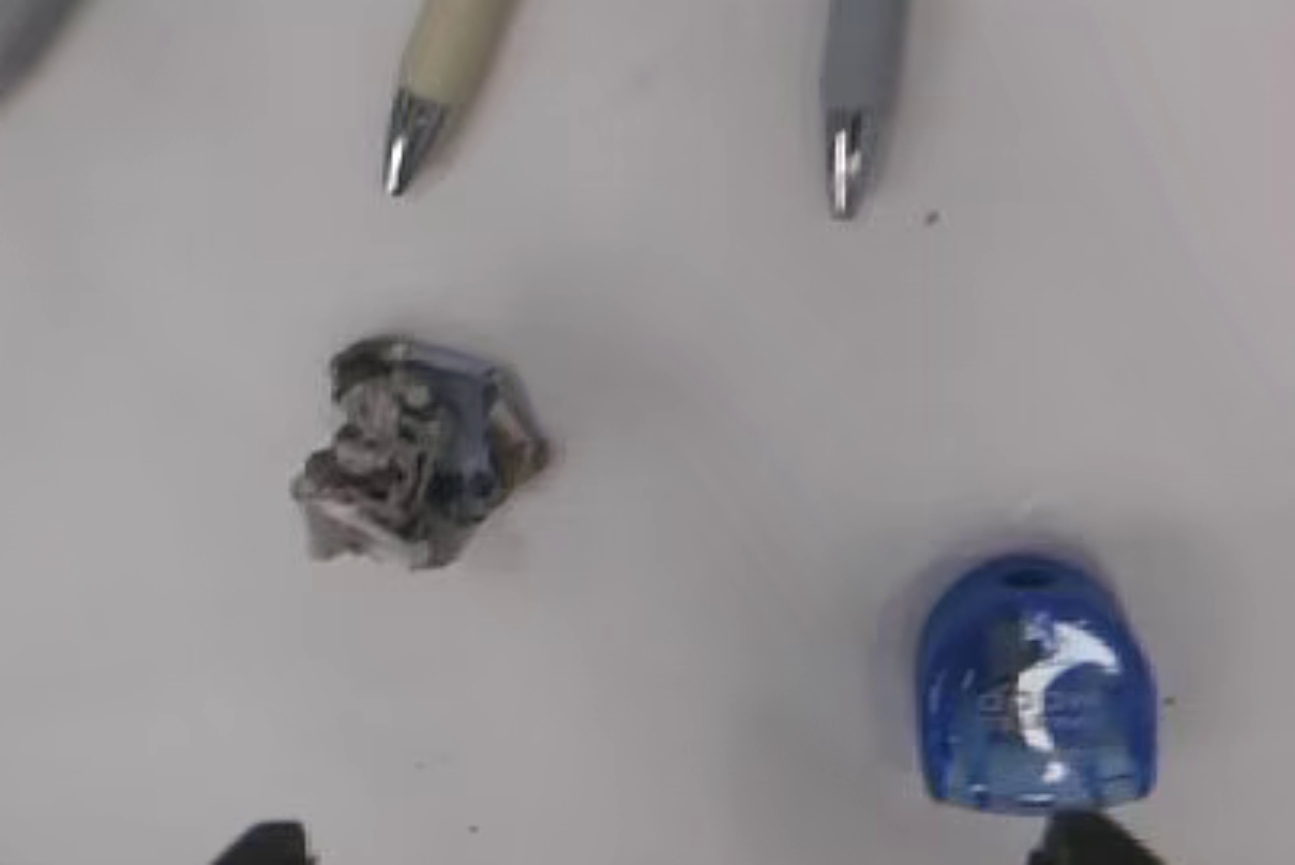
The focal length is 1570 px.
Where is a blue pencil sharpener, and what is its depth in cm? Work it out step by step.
Location: (1033, 680)
Opposite edges: (1036, 554), (1036, 811)
Span in pixels = 811 - 554 = 257 px
Physical span ≈ 4.1 cm
Depth = focal length · physical span / span in pixels = 1570 · 4.1 / 257 = 25.0 cm
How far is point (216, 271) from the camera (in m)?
0.259
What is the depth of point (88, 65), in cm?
25.1
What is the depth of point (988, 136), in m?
0.241
